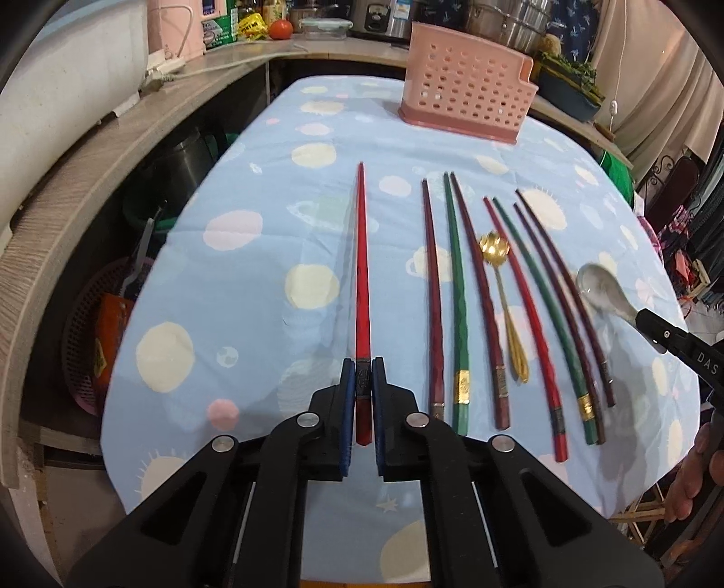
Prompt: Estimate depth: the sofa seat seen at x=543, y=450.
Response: I can't find the sofa seat in this picture.

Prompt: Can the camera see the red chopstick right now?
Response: Yes

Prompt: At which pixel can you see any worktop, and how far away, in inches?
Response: x=254, y=281, 6.8 inches

